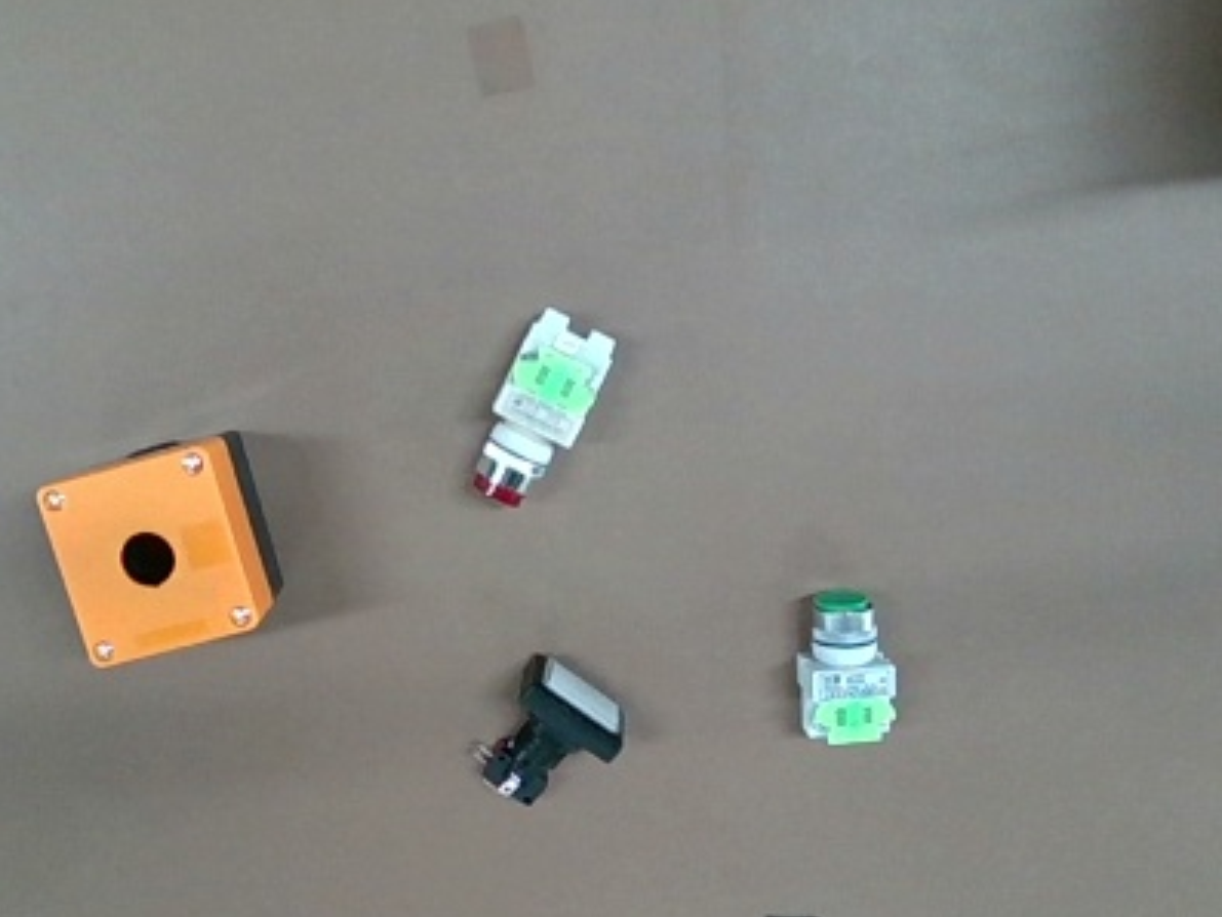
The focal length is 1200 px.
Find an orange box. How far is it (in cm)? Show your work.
Location: (158, 533)
Edge pixels: (135, 457), (189, 643)
Size in the image = √((189 − 135)² + (643 − 457)²) = 194 px
Actual size ≈ 7.7 cm
Depth = focal length × actual size / size in the image = 1200 × 7.7 / 194 = 47.6 cm
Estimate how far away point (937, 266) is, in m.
0.517
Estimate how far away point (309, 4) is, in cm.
49.6
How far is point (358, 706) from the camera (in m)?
0.551
